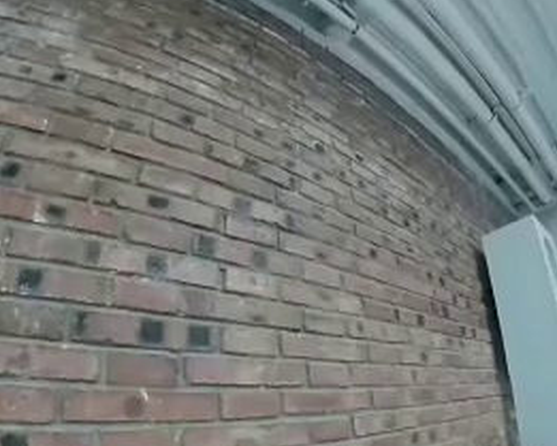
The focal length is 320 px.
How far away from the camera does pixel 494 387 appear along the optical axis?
0.964m

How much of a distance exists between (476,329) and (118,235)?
122.1 centimetres

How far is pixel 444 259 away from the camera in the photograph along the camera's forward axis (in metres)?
1.154

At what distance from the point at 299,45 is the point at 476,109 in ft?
2.926

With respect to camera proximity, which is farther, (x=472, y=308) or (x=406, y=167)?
(x=406, y=167)

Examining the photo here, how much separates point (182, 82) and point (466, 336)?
1.191m

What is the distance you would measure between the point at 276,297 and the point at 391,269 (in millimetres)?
426

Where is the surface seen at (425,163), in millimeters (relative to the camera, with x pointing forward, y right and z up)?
(1449, 655, 310)

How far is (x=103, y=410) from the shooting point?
42.5 cm

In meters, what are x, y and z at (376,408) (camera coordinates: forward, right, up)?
(0.647, 0.215, -0.432)

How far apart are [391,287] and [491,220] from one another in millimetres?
1290

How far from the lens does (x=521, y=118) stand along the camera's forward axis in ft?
4.749

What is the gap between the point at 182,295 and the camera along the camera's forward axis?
0.581m

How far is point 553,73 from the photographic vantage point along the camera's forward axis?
5.169ft

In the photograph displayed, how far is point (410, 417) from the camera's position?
0.682 m

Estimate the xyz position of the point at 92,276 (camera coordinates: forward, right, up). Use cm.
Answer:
(52.5, -30.1, -6.7)

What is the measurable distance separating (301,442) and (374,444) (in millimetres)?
204

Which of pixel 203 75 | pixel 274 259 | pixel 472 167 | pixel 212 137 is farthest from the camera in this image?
pixel 472 167

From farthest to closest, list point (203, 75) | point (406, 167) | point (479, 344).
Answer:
point (406, 167) → point (479, 344) → point (203, 75)

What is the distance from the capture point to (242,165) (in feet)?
2.645

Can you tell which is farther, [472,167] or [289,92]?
[472,167]

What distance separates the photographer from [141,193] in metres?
0.643
